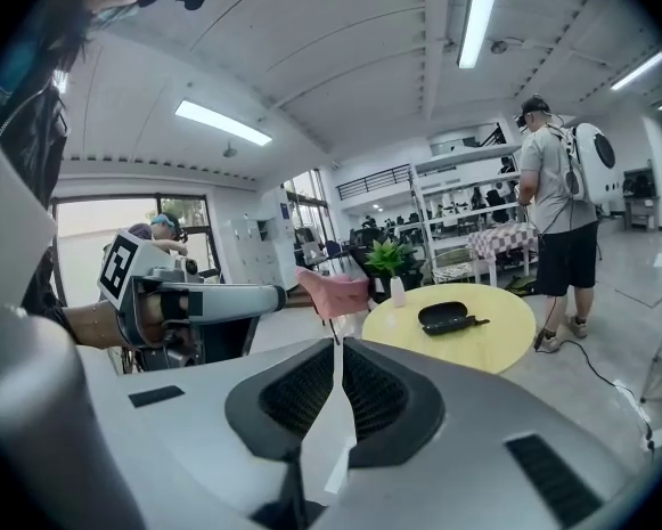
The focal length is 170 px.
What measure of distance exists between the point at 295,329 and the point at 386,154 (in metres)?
7.45

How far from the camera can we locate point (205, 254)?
9.581 feet

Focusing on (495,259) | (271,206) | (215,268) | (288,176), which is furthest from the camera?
(271,206)

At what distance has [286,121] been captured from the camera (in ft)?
5.86

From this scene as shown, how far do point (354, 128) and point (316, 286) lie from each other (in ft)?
8.95

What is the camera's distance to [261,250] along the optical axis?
10.418 feet

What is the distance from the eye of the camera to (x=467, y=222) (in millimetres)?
4028

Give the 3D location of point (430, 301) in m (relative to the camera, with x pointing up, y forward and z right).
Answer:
(-0.160, 0.666, 0.421)

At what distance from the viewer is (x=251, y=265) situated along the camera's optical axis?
114.94 inches

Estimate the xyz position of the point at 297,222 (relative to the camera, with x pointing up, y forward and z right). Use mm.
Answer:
(1409, 5614, -1116)

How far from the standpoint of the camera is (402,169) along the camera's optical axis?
609.7 centimetres

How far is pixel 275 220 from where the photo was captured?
3320mm

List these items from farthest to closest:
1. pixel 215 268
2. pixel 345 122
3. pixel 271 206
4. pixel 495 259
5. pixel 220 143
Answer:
1. pixel 271 206
2. pixel 215 268
3. pixel 345 122
4. pixel 220 143
5. pixel 495 259

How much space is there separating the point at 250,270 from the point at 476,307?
3076mm

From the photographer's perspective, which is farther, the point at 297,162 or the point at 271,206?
the point at 271,206

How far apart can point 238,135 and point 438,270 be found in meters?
2.71

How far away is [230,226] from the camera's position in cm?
265.6

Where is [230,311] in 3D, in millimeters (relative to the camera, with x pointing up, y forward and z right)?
(-40, 133, -84)

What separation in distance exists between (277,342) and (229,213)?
260.7cm

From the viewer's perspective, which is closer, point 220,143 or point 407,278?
point 407,278

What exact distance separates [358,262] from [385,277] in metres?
0.33

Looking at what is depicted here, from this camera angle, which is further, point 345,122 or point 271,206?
point 271,206

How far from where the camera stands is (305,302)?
3251 millimetres
